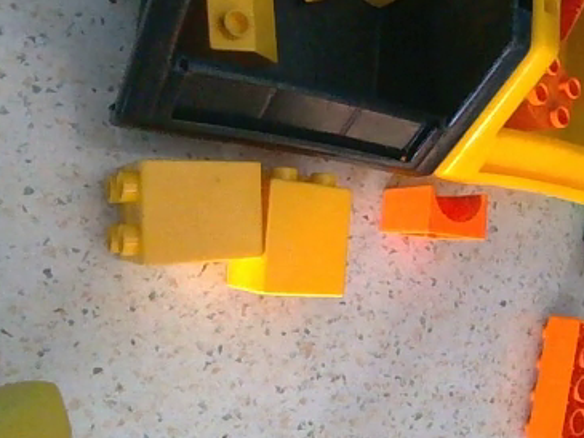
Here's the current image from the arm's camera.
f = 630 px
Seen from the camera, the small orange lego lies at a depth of 24.4 centimeters.
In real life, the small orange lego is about 4.4 centimeters long.
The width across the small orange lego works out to 1.7 centimeters.
